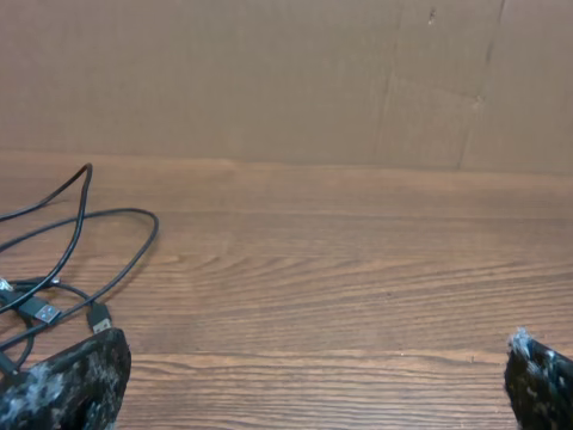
depth reading for the spot at pixel 445,213 (centimetres) = 49.2
estimated depth of the spot at pixel 445,405 (centimetres) = 26.0
the spot at pixel 445,405 / the spot at pixel 92,351 distance (centimetres) = 25.5
